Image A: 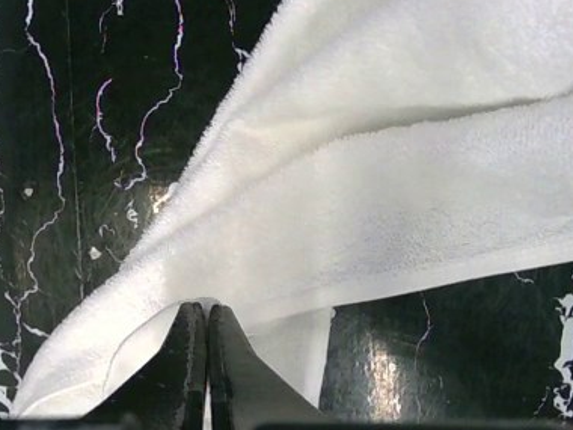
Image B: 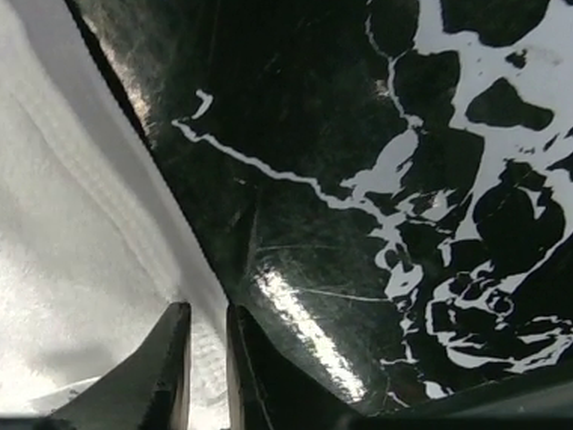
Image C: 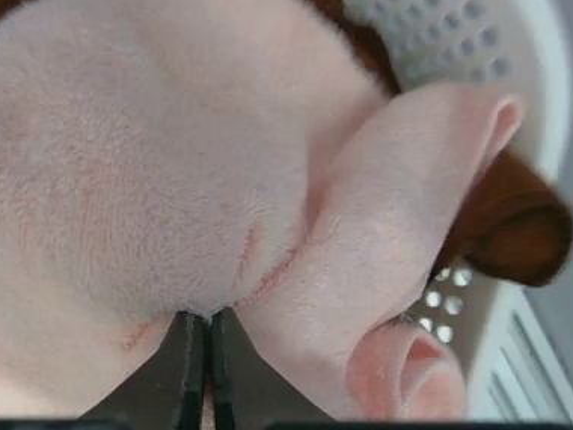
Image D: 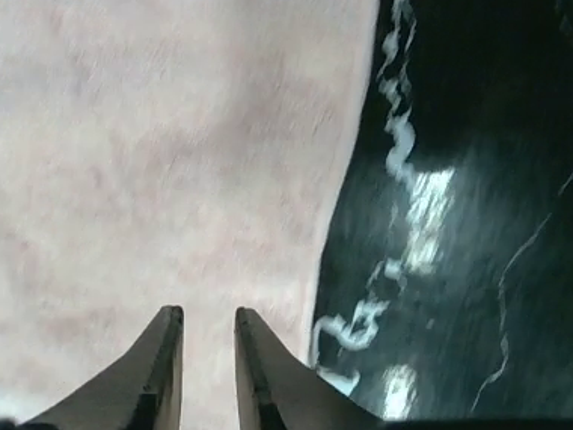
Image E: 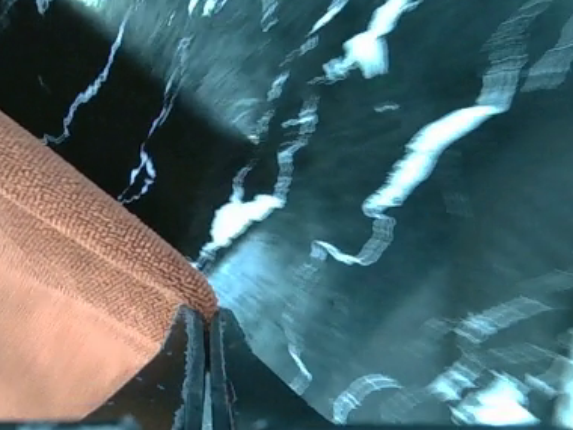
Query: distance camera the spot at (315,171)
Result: about 21 cm
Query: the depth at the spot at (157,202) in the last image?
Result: about 22 cm
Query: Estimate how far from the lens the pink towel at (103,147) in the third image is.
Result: about 16 cm
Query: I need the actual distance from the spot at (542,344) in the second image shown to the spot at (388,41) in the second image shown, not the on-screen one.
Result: about 10 cm
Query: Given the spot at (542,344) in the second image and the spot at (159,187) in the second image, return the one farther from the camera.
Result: the spot at (542,344) in the second image
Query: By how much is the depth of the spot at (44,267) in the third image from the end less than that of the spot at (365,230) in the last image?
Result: 7 cm
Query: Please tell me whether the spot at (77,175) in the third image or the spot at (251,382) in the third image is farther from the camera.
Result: the spot at (77,175) in the third image
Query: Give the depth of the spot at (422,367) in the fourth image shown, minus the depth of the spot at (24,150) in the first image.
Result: -8 cm
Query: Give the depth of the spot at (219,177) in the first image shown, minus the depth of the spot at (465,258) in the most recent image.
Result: 5 cm
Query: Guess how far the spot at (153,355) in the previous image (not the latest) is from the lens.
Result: about 10 cm
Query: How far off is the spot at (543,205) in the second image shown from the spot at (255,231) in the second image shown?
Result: about 7 cm
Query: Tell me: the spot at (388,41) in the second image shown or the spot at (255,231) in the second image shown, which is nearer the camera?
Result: the spot at (388,41) in the second image shown
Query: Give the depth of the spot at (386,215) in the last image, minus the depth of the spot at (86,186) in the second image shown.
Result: 8 cm
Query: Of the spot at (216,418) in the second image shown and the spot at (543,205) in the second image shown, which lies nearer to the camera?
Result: the spot at (543,205) in the second image shown
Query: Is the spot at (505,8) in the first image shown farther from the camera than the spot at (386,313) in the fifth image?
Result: no
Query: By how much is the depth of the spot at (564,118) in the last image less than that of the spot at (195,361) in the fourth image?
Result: 4 cm
